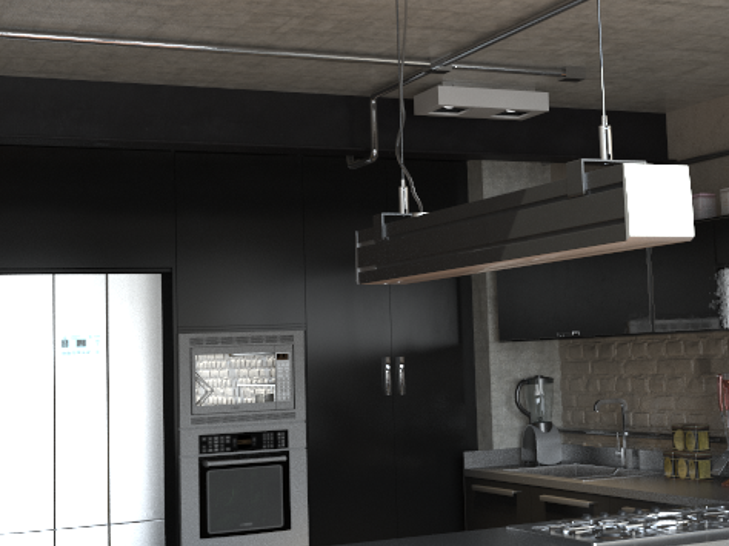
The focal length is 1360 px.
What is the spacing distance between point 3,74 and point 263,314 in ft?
6.32

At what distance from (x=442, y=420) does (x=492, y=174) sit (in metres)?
1.22

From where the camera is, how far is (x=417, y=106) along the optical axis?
5.15 m

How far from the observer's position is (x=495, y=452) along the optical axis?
6519 mm

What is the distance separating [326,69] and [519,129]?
1083mm

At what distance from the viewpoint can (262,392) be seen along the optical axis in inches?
246

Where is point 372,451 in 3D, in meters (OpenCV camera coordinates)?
(0.04, 0.83, 6.45)

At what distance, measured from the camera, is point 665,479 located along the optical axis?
549 cm

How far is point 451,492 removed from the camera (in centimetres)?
659

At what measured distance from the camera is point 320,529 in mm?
6328

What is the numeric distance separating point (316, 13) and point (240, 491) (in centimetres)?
283

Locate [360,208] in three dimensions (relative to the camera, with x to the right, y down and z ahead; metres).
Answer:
(-0.02, -0.31, 6.51)

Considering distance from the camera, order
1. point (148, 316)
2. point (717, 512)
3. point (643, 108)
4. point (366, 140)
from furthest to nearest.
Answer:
point (148, 316) → point (643, 108) → point (366, 140) → point (717, 512)

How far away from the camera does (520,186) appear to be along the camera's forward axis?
264 inches

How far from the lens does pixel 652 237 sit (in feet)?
6.73

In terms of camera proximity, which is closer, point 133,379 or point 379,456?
point 133,379

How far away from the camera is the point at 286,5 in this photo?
12.8ft

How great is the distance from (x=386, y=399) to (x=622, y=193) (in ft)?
14.8

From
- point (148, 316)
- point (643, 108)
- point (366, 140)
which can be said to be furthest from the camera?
point (148, 316)

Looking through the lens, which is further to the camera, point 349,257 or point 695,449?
point 349,257

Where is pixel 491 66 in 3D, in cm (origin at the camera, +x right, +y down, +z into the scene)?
(44, -72, 470)

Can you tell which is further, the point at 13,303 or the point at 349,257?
the point at 349,257

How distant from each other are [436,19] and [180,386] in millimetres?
2591
